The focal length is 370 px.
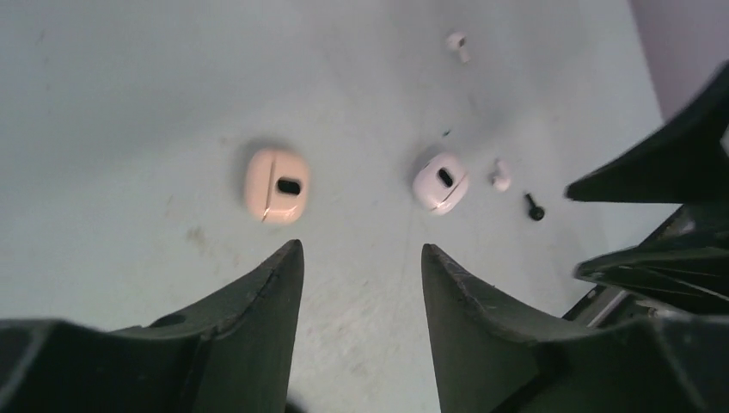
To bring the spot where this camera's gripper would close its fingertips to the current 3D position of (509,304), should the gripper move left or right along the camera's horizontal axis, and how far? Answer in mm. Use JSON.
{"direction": "right", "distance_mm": 36}

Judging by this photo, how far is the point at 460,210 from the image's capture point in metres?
0.363

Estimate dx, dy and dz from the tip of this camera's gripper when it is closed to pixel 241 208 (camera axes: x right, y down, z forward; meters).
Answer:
(-0.091, -0.017, 0.126)

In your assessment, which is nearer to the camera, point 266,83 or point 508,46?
point 266,83

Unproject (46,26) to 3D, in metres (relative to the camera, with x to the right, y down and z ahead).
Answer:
(-0.199, -0.113, 0.228)

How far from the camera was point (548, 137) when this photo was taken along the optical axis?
0.417m

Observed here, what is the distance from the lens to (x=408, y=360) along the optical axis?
0.335 meters

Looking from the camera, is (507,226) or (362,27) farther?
(507,226)

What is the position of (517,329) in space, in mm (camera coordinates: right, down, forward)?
(27, 22, 66)

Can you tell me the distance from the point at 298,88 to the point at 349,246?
0.135m

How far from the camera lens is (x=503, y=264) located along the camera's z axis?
1.265ft

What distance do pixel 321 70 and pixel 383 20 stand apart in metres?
0.080

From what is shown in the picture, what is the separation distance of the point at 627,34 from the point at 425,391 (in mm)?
517

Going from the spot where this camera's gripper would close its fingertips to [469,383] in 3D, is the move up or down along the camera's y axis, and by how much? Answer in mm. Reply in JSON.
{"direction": "down", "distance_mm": 21}

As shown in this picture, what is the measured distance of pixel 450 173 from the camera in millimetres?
330

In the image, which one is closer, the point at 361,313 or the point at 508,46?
the point at 361,313

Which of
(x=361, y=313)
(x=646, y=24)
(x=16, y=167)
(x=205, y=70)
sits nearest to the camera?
(x=16, y=167)

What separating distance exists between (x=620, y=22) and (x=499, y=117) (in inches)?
10.28

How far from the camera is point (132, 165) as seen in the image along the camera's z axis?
24.6 centimetres

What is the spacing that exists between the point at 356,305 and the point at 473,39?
28.6 cm

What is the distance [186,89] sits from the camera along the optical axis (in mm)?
261

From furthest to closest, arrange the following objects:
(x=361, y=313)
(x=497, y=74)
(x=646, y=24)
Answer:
(x=646, y=24) → (x=497, y=74) → (x=361, y=313)

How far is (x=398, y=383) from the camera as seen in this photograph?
0.330 meters

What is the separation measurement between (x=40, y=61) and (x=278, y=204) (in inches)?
6.62

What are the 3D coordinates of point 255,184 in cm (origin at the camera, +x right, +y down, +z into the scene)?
(-7.8, -1.6, 26.0)

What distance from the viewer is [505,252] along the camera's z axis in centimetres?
38.7

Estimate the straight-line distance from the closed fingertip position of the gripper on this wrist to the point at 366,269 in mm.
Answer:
173
